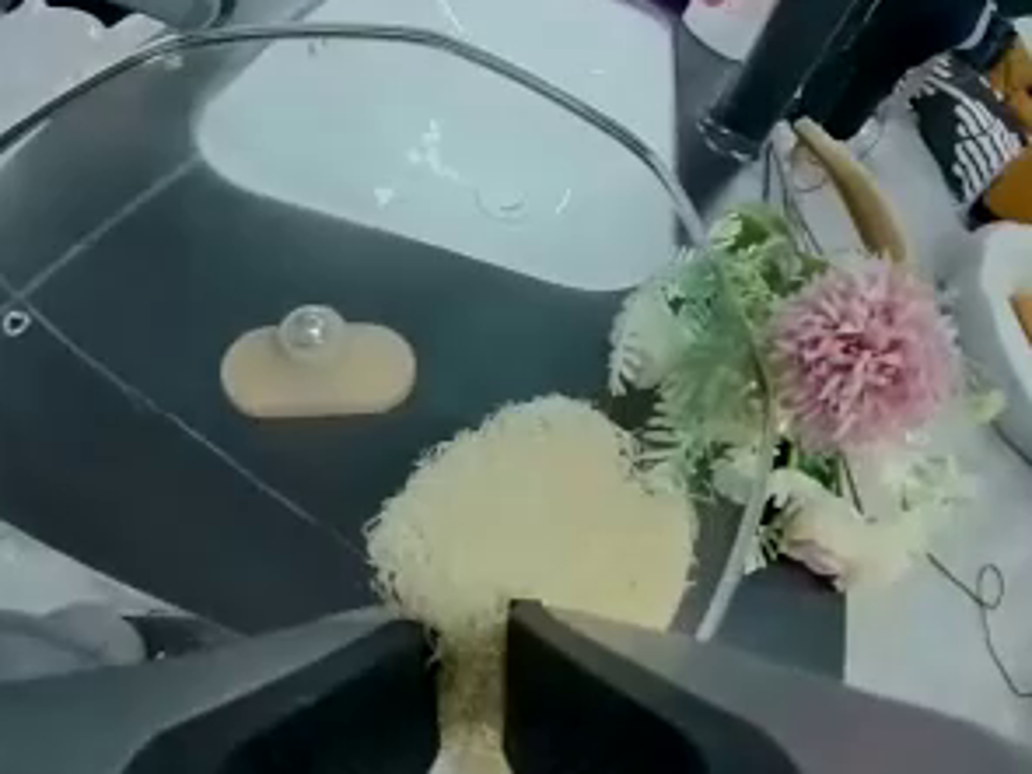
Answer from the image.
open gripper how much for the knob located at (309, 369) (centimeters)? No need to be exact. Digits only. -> 5
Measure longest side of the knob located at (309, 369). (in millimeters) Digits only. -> 78
